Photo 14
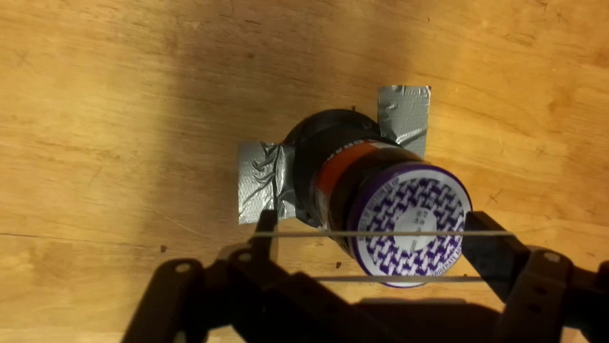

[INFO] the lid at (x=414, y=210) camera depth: 173 mm
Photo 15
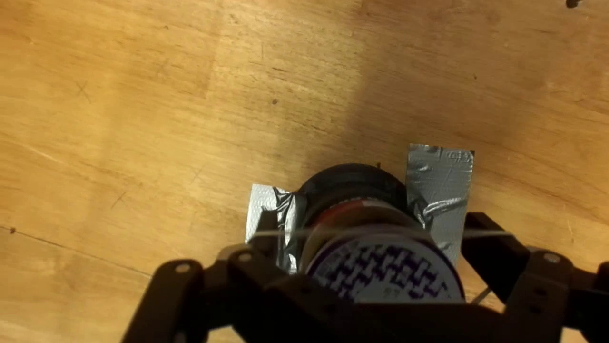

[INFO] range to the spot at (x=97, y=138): 279 mm
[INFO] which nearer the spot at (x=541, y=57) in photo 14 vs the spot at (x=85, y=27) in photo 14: The spot at (x=85, y=27) in photo 14
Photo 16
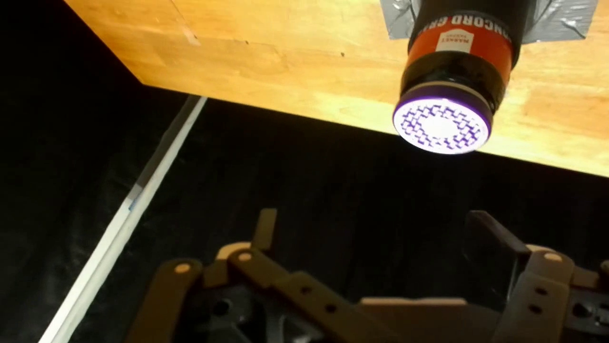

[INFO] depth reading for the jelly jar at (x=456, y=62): 225 mm
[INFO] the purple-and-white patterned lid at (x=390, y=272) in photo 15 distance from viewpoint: 140 mm
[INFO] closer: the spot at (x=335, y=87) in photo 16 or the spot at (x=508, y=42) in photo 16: The spot at (x=508, y=42) in photo 16
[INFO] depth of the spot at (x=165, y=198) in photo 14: 277 mm
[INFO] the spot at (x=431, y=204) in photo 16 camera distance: 725 mm
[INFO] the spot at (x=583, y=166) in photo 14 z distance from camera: 364 mm
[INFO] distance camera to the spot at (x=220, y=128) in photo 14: 273 mm
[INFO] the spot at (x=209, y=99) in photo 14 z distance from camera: 267 mm
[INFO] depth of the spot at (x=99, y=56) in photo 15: 274 mm
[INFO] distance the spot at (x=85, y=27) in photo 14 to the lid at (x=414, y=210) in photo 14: 245 mm
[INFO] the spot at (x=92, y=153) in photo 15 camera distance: 280 mm
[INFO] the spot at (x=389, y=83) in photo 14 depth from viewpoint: 295 mm
